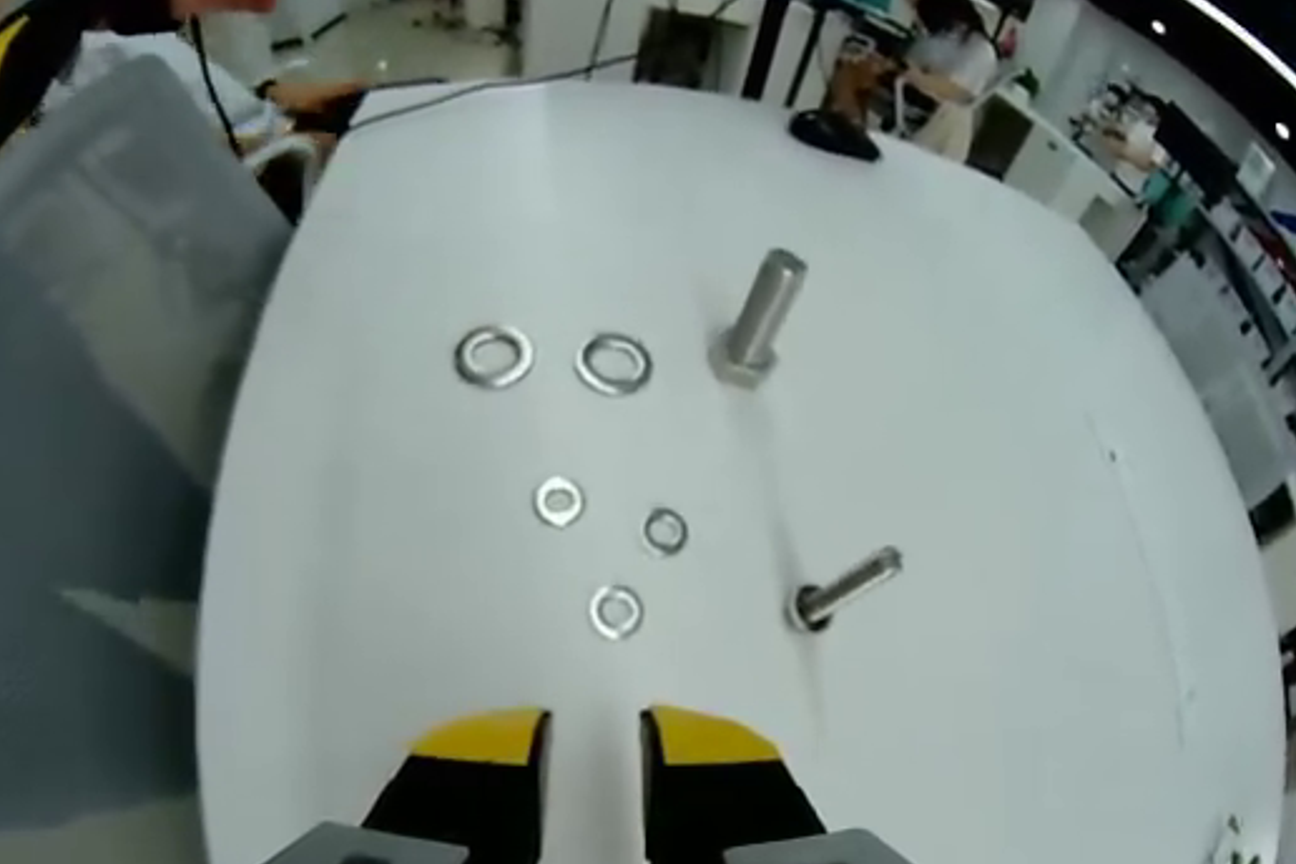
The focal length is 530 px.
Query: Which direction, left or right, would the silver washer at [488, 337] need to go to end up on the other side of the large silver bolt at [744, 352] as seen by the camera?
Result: right
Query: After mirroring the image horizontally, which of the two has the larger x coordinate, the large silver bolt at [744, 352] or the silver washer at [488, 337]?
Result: the silver washer
